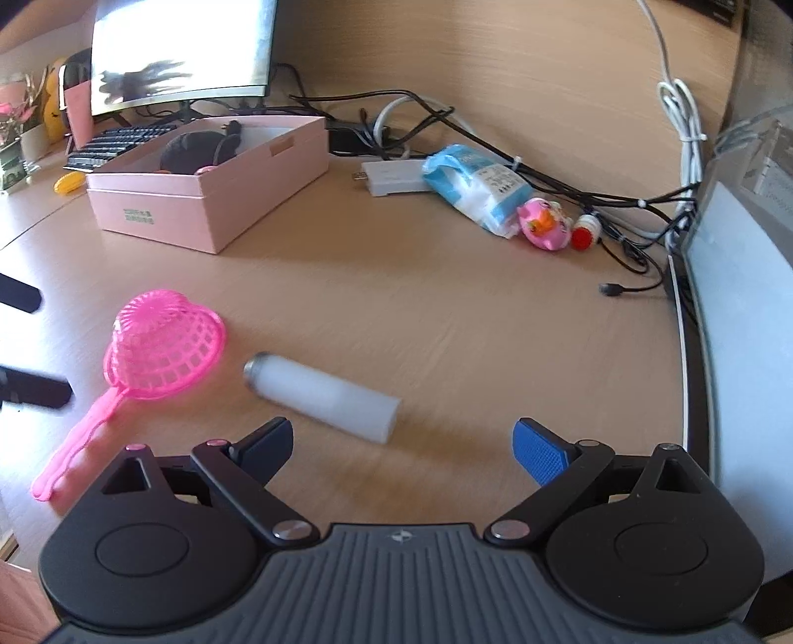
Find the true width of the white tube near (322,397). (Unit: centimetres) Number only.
2.2

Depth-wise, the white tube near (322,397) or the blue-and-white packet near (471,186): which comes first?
white tube

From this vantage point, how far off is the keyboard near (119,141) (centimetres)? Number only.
44.2

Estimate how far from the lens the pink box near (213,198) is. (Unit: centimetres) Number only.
23.9

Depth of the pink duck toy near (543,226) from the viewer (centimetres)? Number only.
28.4

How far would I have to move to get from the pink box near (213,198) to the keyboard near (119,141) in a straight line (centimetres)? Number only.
48.2

